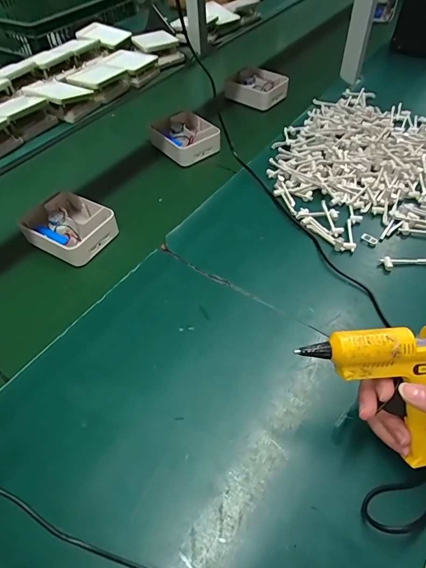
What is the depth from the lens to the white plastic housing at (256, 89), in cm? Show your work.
Opposite edges: (226, 79), (286, 97)
Actual size parallel to the image plane: about 14.5 cm
Apparent size = sqrt((286 - 226)^2 + (97 - 79)^2) = 63 px
Focal length: about 370 px
Distance from the camera = focal length * actual size / apparent size = 370 * 14.5 / 63 = 85.2 cm
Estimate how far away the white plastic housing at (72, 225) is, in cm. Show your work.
Opposite edges: (35, 207), (108, 244)
Actual size parallel to the image plane: about 13.0 cm
Apparent size = sqrt((108 - 35)^2 + (244 - 207)^2) = 82 px
Distance from the camera = focal length * actual size / apparent size = 370 * 13.0 / 82 = 58.7 cm
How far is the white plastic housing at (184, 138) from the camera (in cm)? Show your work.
Opposite edges: (150, 138), (220, 138)
Actual size parallel to the image plane: about 14.0 cm
Apparent size = 220 - 150 = 70 px
Distance from the camera = focal length * actual size / apparent size = 370 * 14.0 / 70 = 74.0 cm
